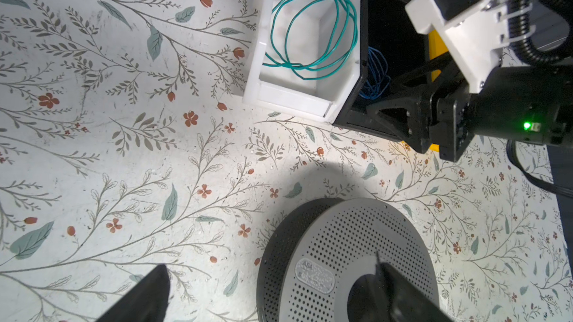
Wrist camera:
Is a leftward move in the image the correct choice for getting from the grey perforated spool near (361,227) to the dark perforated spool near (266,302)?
yes
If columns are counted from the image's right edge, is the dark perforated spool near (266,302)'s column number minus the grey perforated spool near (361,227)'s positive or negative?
positive
